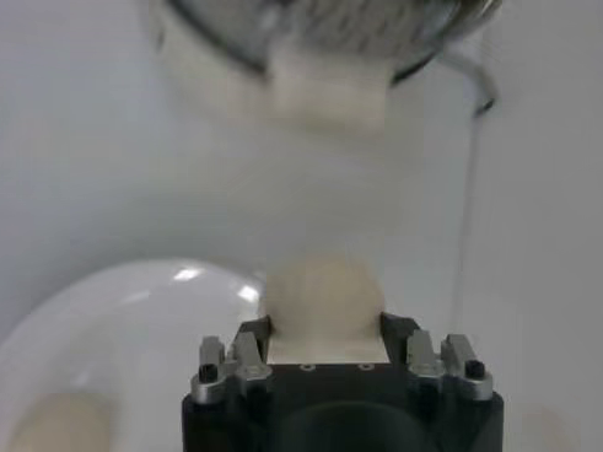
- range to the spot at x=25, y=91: 37.9 cm.
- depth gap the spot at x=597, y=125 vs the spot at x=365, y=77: 33.2 cm.
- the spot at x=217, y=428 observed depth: 13.4 cm.
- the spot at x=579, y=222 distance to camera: 57.6 cm.
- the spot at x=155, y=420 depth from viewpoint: 39.1 cm.
